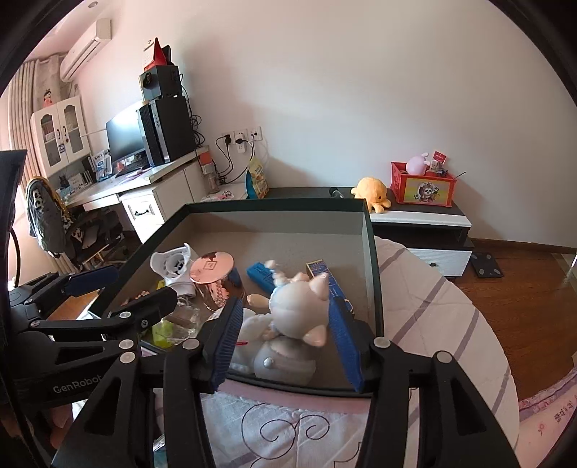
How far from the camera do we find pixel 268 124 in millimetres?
1103

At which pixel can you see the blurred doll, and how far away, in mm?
(299, 306), 144 mm

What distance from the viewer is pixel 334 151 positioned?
1120mm

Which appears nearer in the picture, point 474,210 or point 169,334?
point 169,334

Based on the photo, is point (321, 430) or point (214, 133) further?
point (214, 133)

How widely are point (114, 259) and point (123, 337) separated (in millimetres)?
2048

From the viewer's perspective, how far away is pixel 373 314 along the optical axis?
0.15m

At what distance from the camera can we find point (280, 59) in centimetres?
86.3

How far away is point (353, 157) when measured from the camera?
1115 mm

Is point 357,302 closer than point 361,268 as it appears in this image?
Yes

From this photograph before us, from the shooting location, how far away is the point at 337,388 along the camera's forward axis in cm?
10.3

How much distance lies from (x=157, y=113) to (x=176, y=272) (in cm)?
106.3

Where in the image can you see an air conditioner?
(86,46)

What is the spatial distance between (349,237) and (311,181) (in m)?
1.03

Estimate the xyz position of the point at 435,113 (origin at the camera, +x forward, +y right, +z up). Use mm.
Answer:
(831, 817, 719)

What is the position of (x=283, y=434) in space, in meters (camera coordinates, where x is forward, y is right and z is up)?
(0.118, 0.000, -0.136)

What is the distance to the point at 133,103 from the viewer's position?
1111 millimetres

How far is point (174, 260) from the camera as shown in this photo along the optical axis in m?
0.23

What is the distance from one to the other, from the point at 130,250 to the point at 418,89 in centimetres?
248.7
